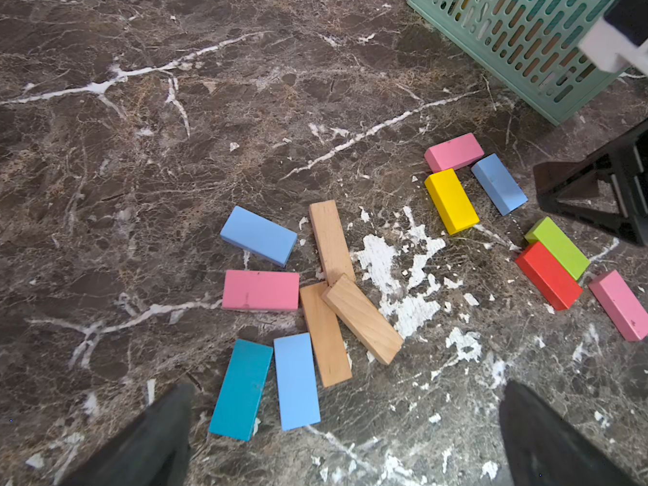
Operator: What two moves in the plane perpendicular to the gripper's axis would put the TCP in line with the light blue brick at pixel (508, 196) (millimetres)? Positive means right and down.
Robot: [170, 49]
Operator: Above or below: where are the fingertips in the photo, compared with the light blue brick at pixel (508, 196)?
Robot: below
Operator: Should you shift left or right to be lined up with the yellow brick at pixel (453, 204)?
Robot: right
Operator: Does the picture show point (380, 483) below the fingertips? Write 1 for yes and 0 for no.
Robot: 1
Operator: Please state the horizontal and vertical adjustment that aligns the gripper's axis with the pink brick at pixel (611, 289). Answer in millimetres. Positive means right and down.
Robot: [267, 121]
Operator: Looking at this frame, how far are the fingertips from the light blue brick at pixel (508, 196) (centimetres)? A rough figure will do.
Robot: 31
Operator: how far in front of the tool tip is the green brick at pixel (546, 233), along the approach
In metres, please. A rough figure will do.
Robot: 0.23
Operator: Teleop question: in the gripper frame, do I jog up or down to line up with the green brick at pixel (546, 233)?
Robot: down
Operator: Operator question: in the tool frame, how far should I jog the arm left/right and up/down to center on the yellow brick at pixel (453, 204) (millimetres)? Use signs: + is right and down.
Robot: [106, 50]
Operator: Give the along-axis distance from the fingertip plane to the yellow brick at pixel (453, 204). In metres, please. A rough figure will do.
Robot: 0.23
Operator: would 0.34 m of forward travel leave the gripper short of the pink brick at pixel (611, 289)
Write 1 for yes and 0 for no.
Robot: 0
